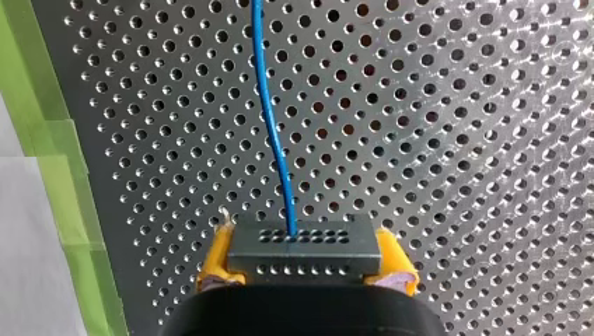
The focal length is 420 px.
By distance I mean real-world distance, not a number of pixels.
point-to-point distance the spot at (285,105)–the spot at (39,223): 24 centimeters.
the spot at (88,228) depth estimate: 36 centimeters.
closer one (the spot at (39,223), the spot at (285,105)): The spot at (285,105).
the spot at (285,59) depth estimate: 31 centimeters.
